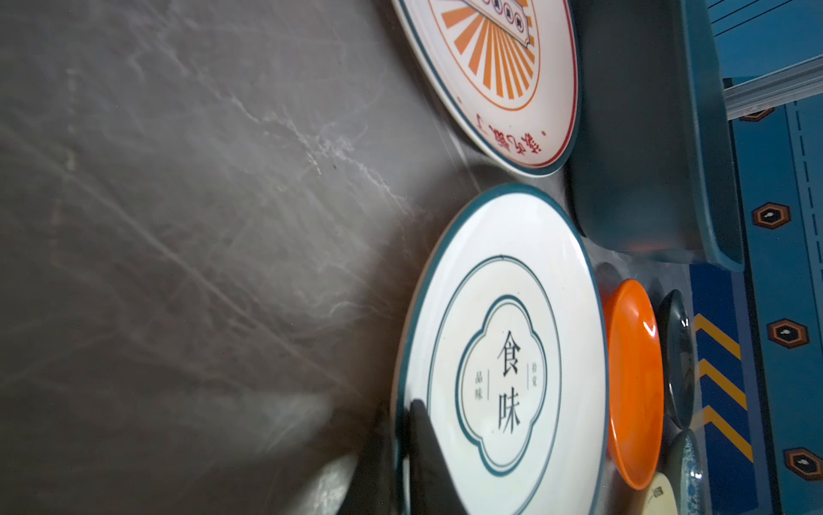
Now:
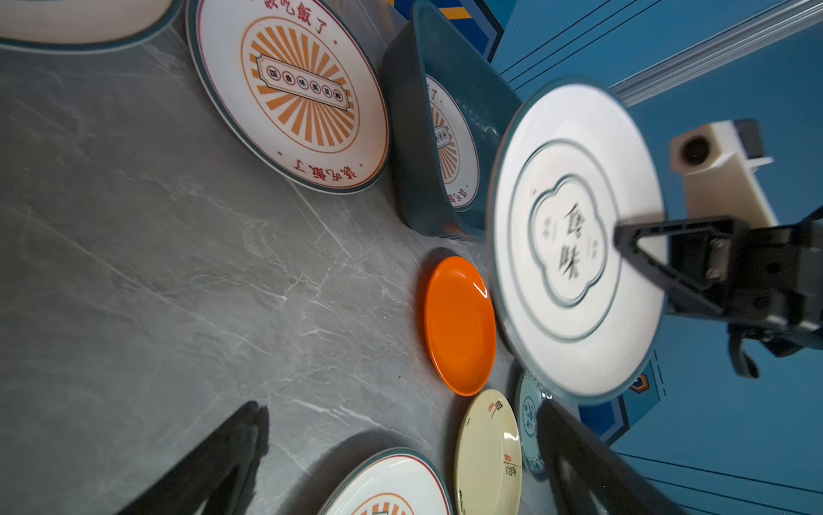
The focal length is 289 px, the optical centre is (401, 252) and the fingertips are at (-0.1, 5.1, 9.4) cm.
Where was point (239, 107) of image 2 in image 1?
[418, 15]
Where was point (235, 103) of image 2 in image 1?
[414, 8]
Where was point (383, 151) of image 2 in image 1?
[571, 117]
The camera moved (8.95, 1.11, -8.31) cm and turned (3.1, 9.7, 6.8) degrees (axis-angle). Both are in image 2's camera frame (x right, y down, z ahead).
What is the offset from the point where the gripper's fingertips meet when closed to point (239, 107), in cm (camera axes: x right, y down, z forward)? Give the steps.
In image 1: (418, 15)
Lens distortion: small
With the camera's turn undone = (418, 15) rotated by (-3.1, -9.7, -6.8) degrees = (343, 40)
Shift in x = 343 - 239 = 104 px
Pixels from centre = 343 - 401 = -58 px
Depth = (focal length * move right - pixels from centre * move ahead) / shift = (289 * 8.95 - (-58) * (-8.31)) / 104 = (2586.55 - 481.98) / 104 = 2104.57 / 104 = 20.2 cm
Right of the camera ≈ -11.3 cm
Down from the camera ≈ -9.5 cm
Offset = (right, down, depth) - fingertips = (-11.3, -9.5, 20.2) - (-0.1, 5.1, 9.4) = (-11.2, -14.6, 10.8) cm
Is that point where the fingertips would close? no
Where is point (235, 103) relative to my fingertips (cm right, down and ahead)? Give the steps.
In image 1: (414, 8)
Lens distortion: small
With the camera's turn undone = (414, 8) rotated by (-3.1, -9.7, -6.8) degrees = (338, 33)
Shift in x = 338 - 235 = 103 px
Pixels from centre = 338 - 401 = -63 px
Depth = (focal length * move right - pixels from centre * move ahead) / shift = (289 * 8.95 - (-63) * (-8.31)) / 103 = (2586.55 - 523.53) / 103 = 2063.02 / 103 = 20.0 cm
Right of the camera ≈ -11.5 cm
Down from the camera ≈ -9.7 cm
Offset = (right, down, depth) - fingertips = (-11.5, -9.7, 20.0) - (-0.1, 5.1, 9.4) = (-11.4, -14.8, 10.6) cm
Is that point where the fingertips would close? no
